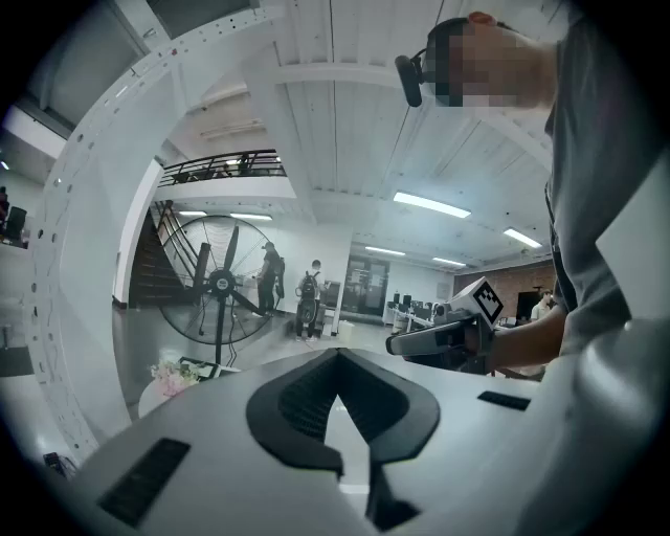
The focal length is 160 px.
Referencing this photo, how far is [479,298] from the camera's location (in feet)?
0.600

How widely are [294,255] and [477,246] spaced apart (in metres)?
4.847

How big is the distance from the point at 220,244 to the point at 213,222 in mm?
132

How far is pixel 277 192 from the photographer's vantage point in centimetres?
274.1

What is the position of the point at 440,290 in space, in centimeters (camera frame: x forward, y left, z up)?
(456.4, -340.3, -70.4)

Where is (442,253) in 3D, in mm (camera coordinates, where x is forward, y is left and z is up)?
(4165, -3174, 448)

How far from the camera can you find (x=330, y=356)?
0.096 meters

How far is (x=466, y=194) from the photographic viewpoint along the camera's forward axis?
75.05 inches

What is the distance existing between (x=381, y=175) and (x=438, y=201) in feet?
2.914

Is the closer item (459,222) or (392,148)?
(392,148)

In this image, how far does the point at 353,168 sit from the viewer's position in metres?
2.063

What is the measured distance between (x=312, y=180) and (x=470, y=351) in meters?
2.897

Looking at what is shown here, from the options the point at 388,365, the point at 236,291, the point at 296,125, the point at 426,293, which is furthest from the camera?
the point at 426,293

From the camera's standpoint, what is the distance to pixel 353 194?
2.687 metres

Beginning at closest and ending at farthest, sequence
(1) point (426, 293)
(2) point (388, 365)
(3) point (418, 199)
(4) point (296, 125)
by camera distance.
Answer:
(2) point (388, 365) → (4) point (296, 125) → (3) point (418, 199) → (1) point (426, 293)

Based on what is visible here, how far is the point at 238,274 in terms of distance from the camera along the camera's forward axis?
878 mm

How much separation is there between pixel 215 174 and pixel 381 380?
4870 millimetres

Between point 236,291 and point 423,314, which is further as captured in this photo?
point 423,314

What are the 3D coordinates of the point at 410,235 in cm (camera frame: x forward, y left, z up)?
(375.0, -192.0, 86.5)

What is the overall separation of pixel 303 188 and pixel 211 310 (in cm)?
223.1

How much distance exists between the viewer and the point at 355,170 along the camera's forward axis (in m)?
2.098

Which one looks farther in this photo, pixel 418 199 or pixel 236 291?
pixel 418 199

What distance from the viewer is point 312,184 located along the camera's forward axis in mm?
2607
